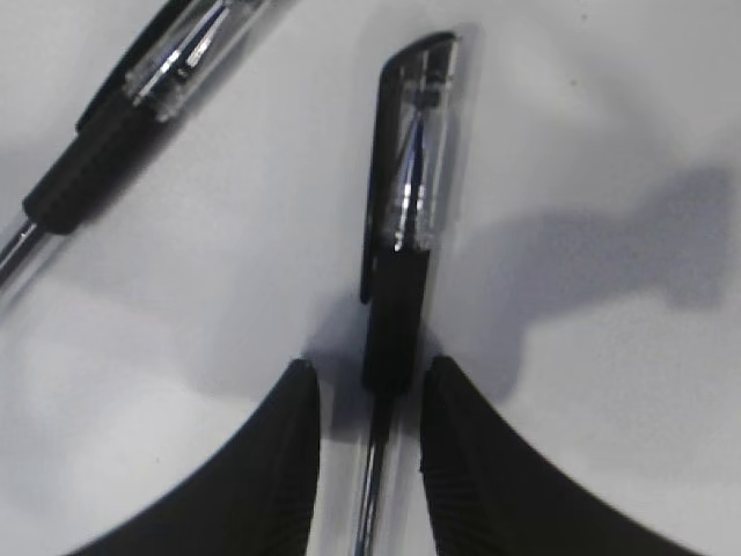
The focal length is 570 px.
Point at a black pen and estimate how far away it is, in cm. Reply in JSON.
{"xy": [418, 75], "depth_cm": 10.0}
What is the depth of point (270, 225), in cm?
11.4
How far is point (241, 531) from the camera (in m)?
0.064
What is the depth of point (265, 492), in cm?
7.2
